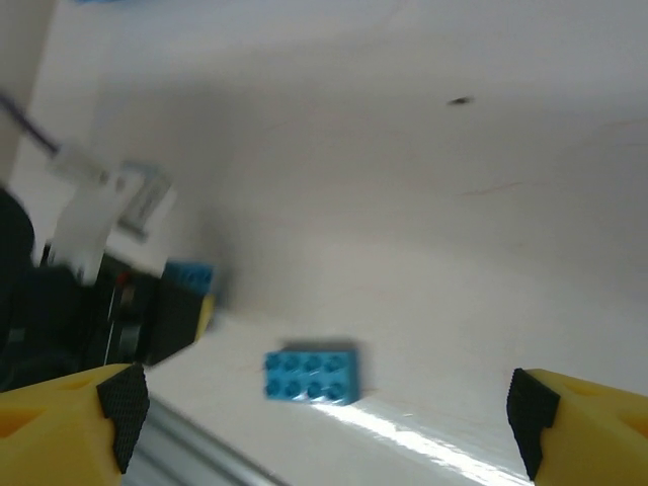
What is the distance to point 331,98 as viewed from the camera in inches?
11.76

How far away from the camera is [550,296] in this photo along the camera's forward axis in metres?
0.209

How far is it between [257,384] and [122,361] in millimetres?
106

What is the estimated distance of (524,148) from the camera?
0.225 metres

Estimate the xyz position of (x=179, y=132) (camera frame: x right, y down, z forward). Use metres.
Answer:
(-0.138, -0.108, 0.385)

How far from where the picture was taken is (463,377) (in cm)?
22.5

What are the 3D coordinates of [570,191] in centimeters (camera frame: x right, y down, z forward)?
(13.3, -2.7, 21.1)

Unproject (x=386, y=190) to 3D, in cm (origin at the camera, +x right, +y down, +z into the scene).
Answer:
(4.3, -3.5, 26.6)

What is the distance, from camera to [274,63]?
0.334 meters

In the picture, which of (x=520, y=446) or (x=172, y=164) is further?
(x=172, y=164)

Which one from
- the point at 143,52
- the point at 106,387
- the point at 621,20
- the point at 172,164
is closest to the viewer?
the point at 106,387

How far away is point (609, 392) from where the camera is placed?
77 mm

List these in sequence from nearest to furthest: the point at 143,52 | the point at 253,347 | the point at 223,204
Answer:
the point at 253,347 → the point at 223,204 → the point at 143,52

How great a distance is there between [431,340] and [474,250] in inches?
2.32

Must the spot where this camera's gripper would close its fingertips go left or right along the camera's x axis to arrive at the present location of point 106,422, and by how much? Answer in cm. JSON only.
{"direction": "left", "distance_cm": 4.4}

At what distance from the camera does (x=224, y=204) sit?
341 millimetres

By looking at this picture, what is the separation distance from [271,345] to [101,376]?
21.9 cm

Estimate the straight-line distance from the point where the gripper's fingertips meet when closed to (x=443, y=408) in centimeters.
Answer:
16.3

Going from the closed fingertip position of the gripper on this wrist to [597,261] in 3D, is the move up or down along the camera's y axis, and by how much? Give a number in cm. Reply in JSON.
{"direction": "up", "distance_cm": 2.4}

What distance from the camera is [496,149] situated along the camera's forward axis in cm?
23.3

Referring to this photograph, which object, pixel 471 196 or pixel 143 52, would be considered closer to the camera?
pixel 471 196

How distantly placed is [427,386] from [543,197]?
0.126 m

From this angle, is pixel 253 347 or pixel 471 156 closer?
pixel 471 156

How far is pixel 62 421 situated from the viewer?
0.216 feet

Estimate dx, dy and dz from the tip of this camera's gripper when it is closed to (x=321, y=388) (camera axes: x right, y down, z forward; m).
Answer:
(-0.002, 0.057, 0.155)

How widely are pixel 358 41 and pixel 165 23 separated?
9.85 inches

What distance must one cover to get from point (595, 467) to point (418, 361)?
6.97 inches
